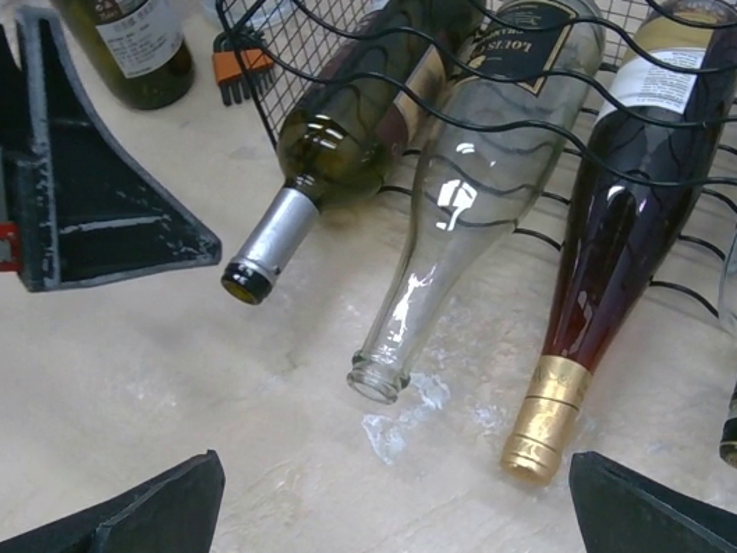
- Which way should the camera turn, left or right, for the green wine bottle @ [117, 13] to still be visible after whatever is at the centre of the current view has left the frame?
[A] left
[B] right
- A
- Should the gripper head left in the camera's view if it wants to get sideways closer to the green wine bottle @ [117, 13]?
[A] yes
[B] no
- A
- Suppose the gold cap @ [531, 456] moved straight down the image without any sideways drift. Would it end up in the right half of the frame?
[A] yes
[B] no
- A
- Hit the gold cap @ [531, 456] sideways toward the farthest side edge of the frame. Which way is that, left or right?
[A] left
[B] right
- A
